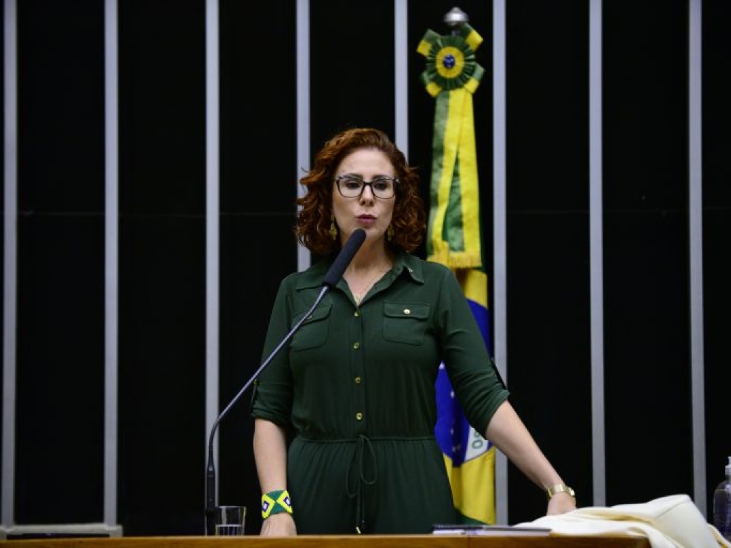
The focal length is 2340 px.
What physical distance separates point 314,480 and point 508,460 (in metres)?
4.59

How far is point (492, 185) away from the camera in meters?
9.59

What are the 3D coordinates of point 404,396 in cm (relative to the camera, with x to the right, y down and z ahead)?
(8, 26, 500)

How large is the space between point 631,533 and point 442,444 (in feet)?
16.6

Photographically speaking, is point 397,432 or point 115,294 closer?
point 397,432

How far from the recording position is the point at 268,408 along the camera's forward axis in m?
5.08

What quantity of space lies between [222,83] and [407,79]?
2.51ft

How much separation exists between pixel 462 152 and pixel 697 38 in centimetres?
117

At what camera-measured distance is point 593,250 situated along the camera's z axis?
9.43 metres

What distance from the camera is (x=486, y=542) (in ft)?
11.6

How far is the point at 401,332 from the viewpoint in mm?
5015

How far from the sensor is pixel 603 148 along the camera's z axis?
9599 mm

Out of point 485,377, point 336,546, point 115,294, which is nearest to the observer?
point 336,546

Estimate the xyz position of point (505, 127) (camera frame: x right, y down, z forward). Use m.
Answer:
(0.57, -0.60, 9.53)

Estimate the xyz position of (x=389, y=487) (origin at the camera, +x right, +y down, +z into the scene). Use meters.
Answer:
(0.05, 0.45, 4.96)

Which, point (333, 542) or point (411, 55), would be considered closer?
point (333, 542)

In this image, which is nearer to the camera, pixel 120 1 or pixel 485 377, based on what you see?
pixel 485 377

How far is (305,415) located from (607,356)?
15.3 ft

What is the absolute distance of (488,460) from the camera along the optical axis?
28.9 ft

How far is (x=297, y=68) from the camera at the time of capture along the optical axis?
31.1 feet

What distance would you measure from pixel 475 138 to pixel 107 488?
2.07m

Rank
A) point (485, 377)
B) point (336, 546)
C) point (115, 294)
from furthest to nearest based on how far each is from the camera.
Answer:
point (115, 294) > point (485, 377) > point (336, 546)

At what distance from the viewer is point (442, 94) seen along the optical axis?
9069 mm
